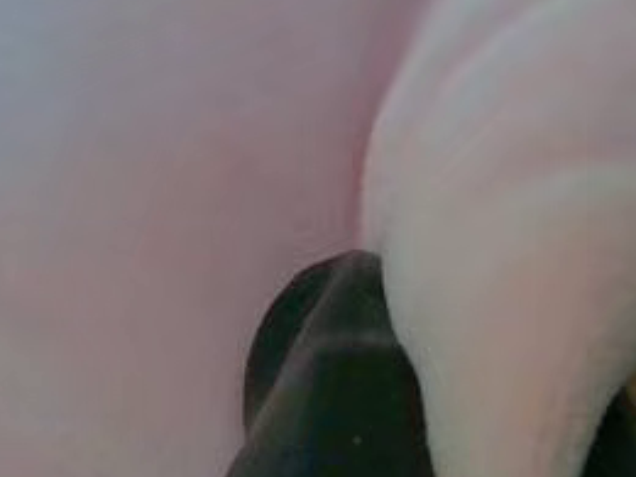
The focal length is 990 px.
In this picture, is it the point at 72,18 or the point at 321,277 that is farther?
the point at 72,18

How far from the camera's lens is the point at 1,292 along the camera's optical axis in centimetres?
11.1

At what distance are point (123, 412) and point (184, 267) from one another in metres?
0.017

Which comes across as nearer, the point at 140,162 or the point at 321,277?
the point at 321,277

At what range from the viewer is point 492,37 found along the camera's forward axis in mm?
84

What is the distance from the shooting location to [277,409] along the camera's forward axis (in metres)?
0.069

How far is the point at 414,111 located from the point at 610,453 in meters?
0.037

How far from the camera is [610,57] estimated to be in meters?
0.078

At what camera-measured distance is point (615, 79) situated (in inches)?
3.01

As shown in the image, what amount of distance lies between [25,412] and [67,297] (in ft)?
0.044

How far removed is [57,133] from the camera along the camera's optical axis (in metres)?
0.112

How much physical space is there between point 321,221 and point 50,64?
3.6 cm

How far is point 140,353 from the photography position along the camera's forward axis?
0.366ft

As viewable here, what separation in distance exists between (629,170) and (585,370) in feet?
0.055

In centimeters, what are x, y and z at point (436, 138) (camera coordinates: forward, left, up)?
(8.0, -0.9, 0.8)

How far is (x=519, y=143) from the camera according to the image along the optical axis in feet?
0.238

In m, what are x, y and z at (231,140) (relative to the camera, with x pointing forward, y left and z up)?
(0.110, 0.010, 0.011)

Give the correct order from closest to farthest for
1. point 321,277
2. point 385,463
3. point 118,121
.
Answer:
point 385,463 < point 321,277 < point 118,121

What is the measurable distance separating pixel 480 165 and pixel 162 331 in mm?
52

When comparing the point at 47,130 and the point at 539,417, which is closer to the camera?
the point at 539,417

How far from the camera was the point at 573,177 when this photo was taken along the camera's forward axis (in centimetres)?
7.1

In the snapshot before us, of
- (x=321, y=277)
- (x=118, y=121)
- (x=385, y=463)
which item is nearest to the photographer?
(x=385, y=463)

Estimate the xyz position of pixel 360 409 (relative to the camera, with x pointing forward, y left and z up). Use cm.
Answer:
(6.4, -0.3, -1.1)
